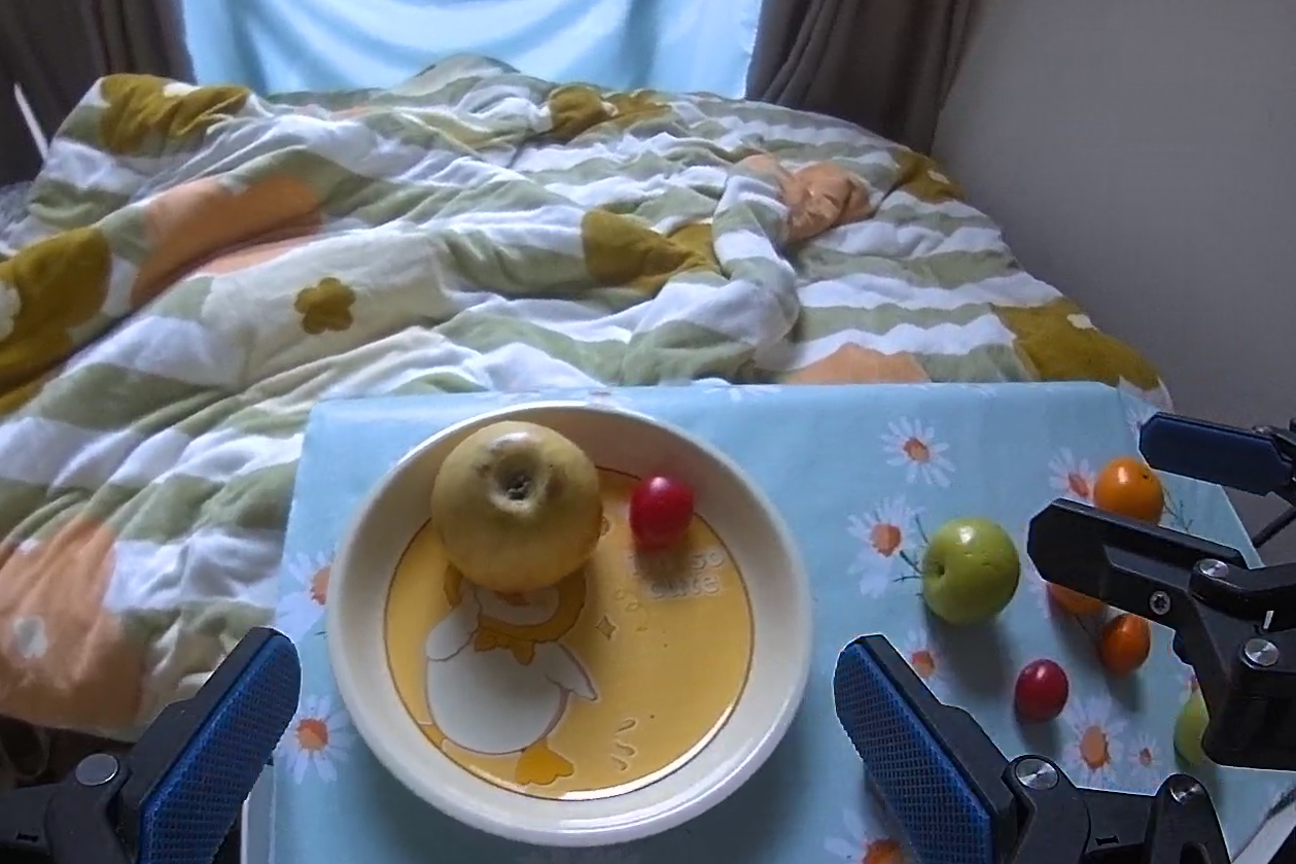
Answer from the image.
Distance, the red tomato at pixel (663, 505) to the green apple at pixel (972, 564)?
A. 0.02 m
B. 0.04 m
C. 0.15 m
D. 0.08 m
C. 0.15 m
Could you tell me the width of the red tomato at pixel (663, 505)?
A. 0.03 m
B. 0.05 m
A. 0.03 m
From the camera, how far is the plate at pixel (605, 704)?
A. 0.25 m
B. 0.16 m
C. 0.61 m
D. 0.39 m
A. 0.25 m
